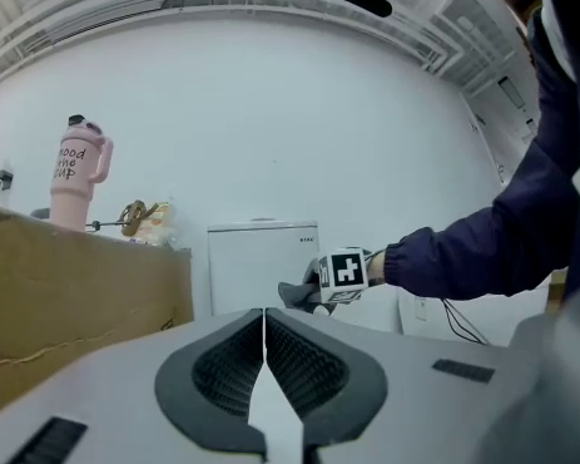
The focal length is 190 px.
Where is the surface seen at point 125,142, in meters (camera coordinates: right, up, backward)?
(-0.799, 0.439, -0.665)

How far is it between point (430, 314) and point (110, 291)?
1.043 meters

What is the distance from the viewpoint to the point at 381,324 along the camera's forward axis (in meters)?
0.906

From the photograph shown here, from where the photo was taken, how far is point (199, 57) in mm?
827

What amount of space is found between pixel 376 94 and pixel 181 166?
142.2cm

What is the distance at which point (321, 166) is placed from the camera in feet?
3.075

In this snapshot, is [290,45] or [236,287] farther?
[290,45]

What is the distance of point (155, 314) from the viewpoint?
0.339 meters

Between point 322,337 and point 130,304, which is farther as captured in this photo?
point 130,304

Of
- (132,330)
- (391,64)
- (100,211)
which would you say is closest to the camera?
(132,330)

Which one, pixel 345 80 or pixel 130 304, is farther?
pixel 345 80

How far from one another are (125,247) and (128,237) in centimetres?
31.9

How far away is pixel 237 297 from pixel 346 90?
138.1cm

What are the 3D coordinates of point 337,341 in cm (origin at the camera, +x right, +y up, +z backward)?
(2.1, -4.7, -7.5)

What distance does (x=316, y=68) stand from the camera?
104.6 cm

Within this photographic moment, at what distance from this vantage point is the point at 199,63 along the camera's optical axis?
0.822 metres

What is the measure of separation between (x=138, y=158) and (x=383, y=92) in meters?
1.716

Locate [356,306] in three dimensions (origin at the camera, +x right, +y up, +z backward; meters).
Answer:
(0.326, -0.362, -0.886)

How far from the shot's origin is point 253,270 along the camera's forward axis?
1.831 ft

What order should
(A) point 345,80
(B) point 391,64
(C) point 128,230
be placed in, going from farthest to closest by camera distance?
1. (B) point 391,64
2. (A) point 345,80
3. (C) point 128,230

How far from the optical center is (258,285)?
557mm

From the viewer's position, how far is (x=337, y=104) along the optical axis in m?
1.036

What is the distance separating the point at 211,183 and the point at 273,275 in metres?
0.496
